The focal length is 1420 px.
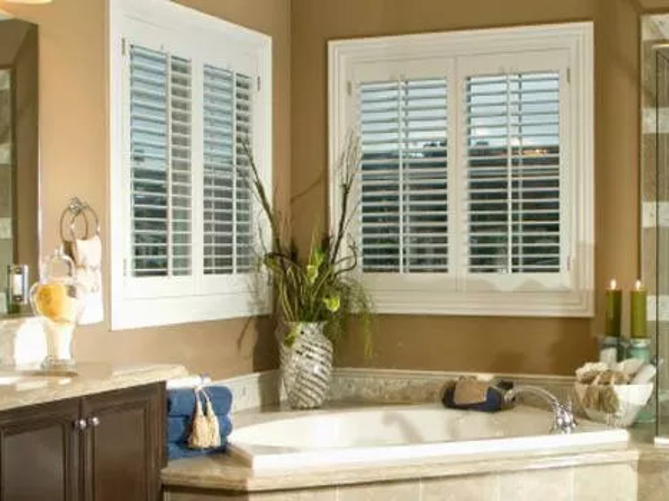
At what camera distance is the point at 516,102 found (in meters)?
5.57

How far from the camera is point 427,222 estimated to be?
572 centimetres

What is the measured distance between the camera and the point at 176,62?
4979mm

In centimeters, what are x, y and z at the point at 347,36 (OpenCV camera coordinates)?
(5, -88, 584)

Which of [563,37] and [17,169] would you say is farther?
[563,37]

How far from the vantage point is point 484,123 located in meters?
5.62

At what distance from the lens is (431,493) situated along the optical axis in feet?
14.2

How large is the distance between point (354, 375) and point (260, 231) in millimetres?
725

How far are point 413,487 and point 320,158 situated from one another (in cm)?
192

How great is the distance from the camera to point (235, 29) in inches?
212

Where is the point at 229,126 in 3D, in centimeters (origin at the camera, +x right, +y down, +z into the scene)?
(-40, -47, 538)

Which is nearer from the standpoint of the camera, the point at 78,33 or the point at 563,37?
the point at 78,33

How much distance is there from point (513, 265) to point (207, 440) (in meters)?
1.75

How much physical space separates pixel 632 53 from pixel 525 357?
125cm

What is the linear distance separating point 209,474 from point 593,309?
1969 mm

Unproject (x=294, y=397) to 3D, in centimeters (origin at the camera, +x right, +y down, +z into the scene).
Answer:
(-15, 57, 546)

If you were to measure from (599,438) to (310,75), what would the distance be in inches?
81.1

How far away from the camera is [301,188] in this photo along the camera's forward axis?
5867mm

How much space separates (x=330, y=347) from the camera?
555 centimetres

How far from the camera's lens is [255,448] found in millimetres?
4316

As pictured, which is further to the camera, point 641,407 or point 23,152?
point 641,407
